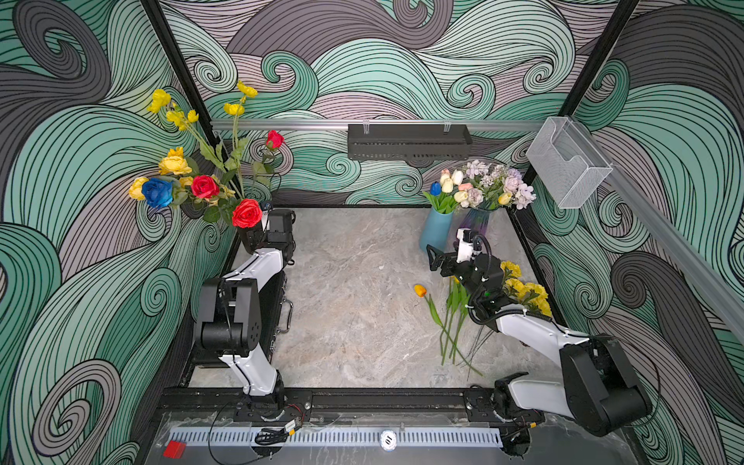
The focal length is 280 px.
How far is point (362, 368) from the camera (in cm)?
81.7
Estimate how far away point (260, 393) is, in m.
0.620
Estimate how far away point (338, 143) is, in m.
1.051
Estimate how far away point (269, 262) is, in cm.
63.0
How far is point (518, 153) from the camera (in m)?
1.084
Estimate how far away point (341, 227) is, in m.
1.157
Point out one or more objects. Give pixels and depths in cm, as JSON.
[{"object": "orange tulip stem", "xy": [420, 290], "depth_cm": 95.1}, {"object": "yellow tulip single stem", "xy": [454, 298], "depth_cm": 94.2}, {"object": "black corner frame post", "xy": [528, 179], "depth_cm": 114.2}, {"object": "colourful tulip bunch", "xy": [450, 189], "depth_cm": 86.0}, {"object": "black base rail", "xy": [484, 409], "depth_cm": 73.7}, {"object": "pink lilac flower bunch", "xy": [489, 185], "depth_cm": 89.8}]
